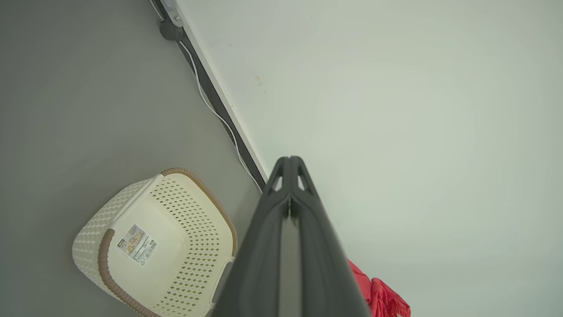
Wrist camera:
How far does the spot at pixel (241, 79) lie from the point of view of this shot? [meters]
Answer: The camera is 0.638 m from the spot at pixel (241, 79).
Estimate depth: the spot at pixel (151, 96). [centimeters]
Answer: I'd estimate 50.6 cm.
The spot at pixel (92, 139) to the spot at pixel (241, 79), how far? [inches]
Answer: About 15.5 in.
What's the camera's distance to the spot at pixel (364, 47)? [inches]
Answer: The camera is 20.2 in from the spot at pixel (364, 47).
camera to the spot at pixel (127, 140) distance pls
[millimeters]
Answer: I'd say 438 mm.
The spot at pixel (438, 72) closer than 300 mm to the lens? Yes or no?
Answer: no
